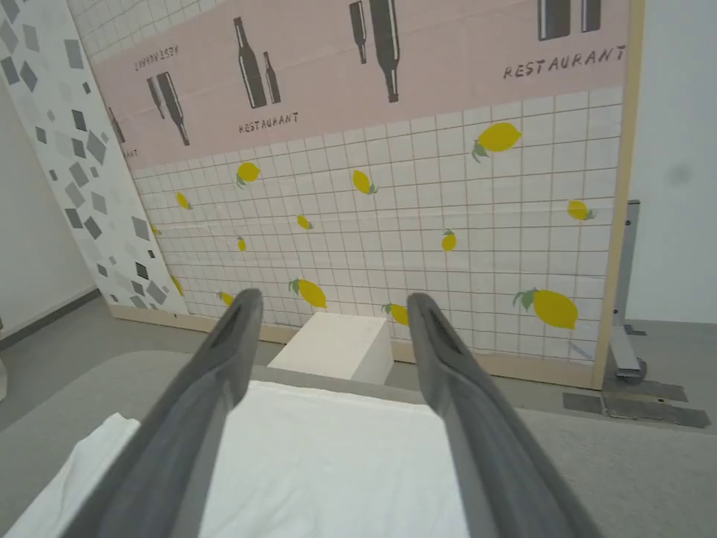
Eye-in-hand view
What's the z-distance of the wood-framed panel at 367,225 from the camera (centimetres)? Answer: 88.9
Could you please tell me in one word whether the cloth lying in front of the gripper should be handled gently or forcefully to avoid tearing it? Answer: Gently
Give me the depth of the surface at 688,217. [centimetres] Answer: 80.5
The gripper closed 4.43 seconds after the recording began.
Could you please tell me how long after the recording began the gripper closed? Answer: The gripper closed 4.43 seconds after the recording began.
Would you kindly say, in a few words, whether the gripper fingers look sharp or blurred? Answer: Blurred, out of focus
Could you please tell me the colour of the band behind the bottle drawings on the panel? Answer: Pale pink
